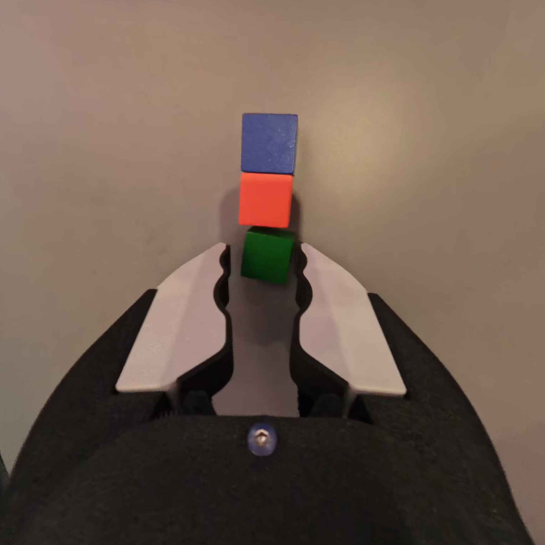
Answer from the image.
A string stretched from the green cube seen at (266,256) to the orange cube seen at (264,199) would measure 0.029 m.
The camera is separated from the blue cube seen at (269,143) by 0.113 m.
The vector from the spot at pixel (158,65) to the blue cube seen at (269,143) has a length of 0.081 m.
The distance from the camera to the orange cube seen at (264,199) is 0.121 m.
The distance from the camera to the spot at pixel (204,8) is 0.119 m.
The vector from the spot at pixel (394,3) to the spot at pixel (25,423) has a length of 0.408 m.
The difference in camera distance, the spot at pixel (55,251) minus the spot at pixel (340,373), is 0.105 m.
